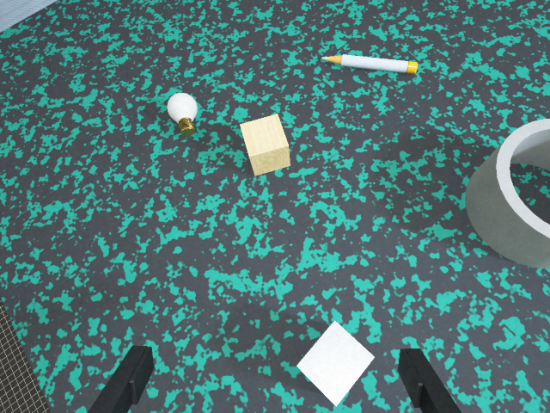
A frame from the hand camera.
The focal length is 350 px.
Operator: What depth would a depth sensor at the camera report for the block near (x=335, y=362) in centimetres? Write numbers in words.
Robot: Nineteen centimetres.
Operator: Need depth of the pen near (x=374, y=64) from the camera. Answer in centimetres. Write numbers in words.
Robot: Thirty-two centimetres.
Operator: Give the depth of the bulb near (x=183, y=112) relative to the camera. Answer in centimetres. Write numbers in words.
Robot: Thirty centimetres.
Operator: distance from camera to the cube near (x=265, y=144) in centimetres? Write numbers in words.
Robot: Twenty-six centimetres.
